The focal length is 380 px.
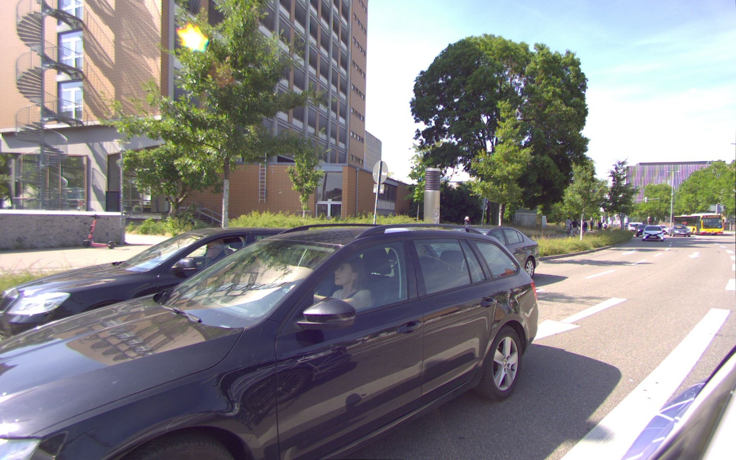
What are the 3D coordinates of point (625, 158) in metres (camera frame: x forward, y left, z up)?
(32.48, -22.38, 5.53)

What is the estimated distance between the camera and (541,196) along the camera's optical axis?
38.6 meters

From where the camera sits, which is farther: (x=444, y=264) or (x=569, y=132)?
(x=569, y=132)

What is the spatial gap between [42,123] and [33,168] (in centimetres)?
342

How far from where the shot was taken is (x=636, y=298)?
755 cm

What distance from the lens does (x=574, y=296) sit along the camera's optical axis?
784 cm

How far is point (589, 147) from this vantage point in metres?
33.1

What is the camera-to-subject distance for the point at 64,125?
28928mm

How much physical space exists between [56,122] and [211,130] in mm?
31159

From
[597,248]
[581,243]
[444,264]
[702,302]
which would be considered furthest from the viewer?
[597,248]

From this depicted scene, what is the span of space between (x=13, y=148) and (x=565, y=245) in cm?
4210

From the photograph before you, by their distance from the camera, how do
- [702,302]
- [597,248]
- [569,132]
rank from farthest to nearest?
1. [569,132]
2. [597,248]
3. [702,302]

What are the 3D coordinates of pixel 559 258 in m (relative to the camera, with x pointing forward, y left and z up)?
(16.74, -8.65, -1.39)

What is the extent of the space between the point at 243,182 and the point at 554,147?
82.9ft

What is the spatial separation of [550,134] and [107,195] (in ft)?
112

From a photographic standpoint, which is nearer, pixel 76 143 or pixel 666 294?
pixel 666 294

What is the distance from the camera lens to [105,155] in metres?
28.1

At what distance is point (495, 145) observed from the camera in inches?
626

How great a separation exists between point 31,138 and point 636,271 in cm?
4100

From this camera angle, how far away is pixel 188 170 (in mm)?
8347

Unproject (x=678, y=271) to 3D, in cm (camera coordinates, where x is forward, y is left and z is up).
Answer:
(1222, -1012, -142)

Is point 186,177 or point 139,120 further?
point 186,177

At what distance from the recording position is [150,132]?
763cm
